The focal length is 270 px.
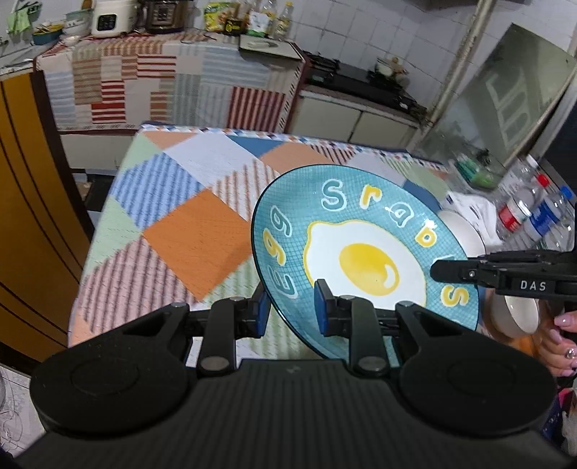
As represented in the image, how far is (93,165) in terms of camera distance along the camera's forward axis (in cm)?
117.3

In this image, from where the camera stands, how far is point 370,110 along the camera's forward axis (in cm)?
128.0

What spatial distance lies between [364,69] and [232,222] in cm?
157.5

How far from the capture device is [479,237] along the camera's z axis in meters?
0.394

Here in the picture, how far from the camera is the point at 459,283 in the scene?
16.6cm

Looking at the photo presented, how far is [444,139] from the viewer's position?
103.8 cm

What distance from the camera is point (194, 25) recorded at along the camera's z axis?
111.0 cm

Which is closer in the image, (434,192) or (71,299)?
(71,299)

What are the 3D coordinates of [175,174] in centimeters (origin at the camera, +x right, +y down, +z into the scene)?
(-18.1, -7.5, 38.9)

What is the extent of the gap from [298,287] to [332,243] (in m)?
0.051

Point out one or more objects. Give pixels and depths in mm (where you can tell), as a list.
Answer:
- patchwork cloth (195, 224): 338 mm
- blue plate (364, 253): 209 mm
- yellow cabinet (32, 217)

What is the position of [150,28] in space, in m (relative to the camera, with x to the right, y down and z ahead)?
(-0.685, -0.941, 0.919)

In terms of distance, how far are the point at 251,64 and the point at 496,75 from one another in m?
1.056

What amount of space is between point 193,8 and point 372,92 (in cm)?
108.5

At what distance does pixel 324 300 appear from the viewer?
0.118m

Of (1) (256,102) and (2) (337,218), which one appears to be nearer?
(2) (337,218)

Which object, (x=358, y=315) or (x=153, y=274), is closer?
(x=358, y=315)

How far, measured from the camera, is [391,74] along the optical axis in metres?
1.276
